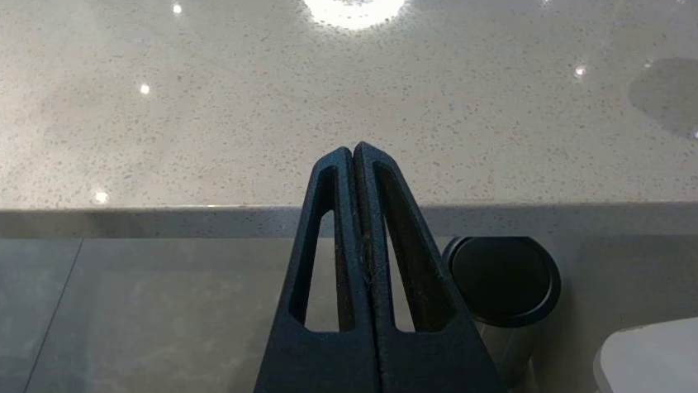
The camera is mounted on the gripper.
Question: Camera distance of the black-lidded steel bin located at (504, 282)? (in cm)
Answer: Depth: 91.7 cm.

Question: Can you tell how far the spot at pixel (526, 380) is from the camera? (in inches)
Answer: Roughly 43.8 in.

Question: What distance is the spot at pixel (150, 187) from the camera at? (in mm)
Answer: I'd say 374 mm.

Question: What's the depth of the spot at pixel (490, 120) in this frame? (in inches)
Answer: It's roughly 16.2 in from the lens.

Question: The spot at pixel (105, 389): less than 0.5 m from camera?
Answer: no

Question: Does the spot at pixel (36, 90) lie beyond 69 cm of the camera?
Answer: no

